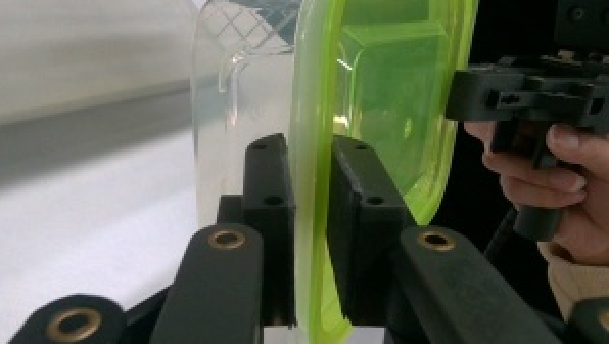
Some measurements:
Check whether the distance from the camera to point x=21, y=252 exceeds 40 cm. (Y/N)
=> N.
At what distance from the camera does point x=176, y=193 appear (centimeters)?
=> 32.1 cm.
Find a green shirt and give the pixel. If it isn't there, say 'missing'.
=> missing
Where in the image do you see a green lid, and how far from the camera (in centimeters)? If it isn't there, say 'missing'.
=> x=385, y=93, 20.2 cm
